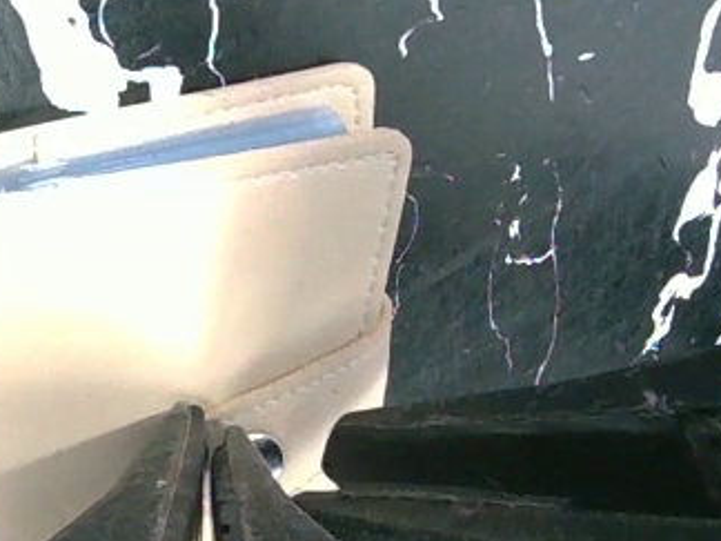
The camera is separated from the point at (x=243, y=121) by 6 inches.
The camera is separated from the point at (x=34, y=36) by 5 inches.
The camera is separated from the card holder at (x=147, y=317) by 5 inches.
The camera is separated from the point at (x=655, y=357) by 11 inches.
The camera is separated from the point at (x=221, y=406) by 6 inches.
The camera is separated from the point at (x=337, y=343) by 6 inches.
